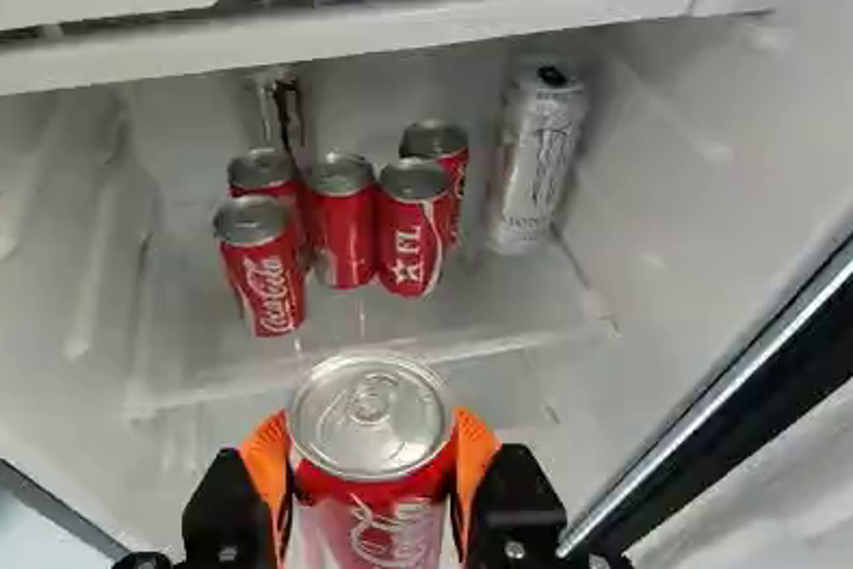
### If you stretched a string from the red can at <256, 249> straight to the silver can at <546, 94>, how long would it be?
They're about 22.8 centimeters apart.

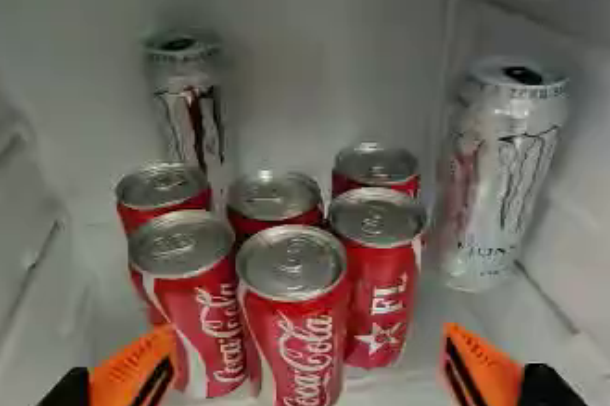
### If you stretched a string from the silver can at <507, 114> straight to the red can at <293, 299>, how long would it be?
They're about 16.2 centimeters apart.

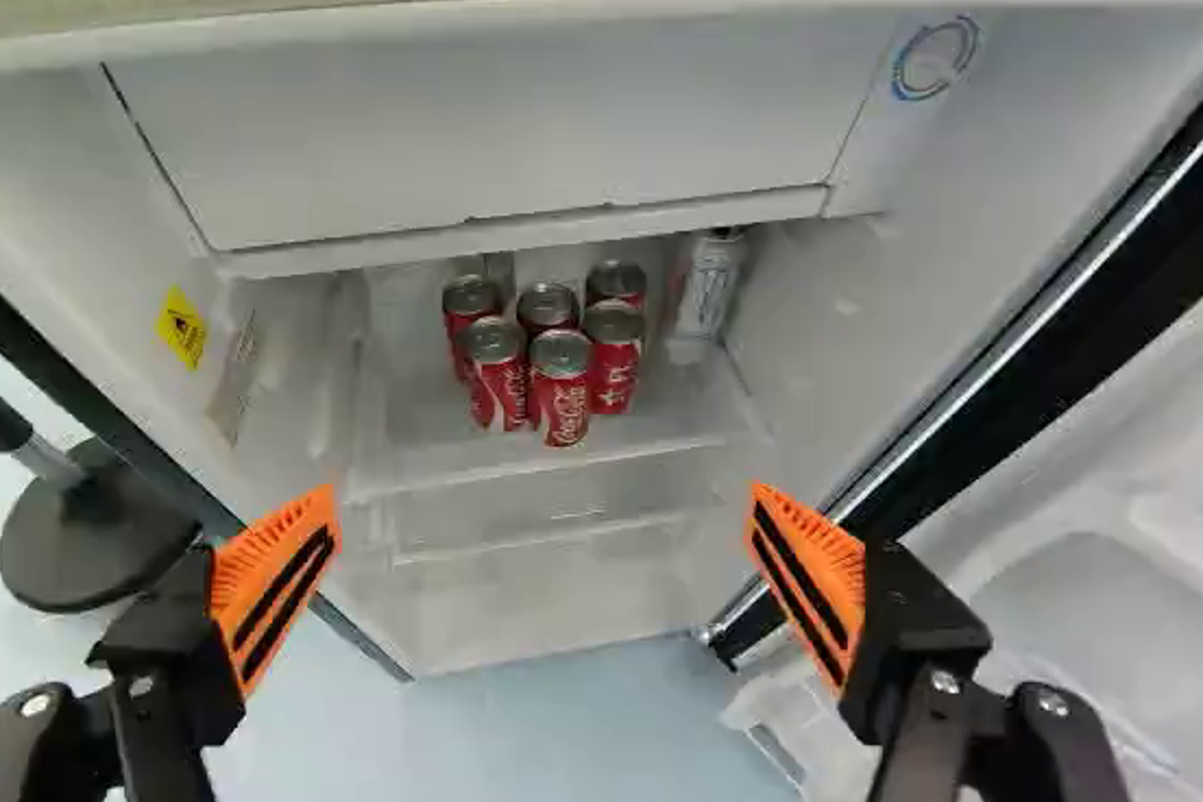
### If you stretched a string from the red can at <563, 349> straight to the fridge at <266, 101>, how long would it be?
They're about 26.7 centimeters apart.

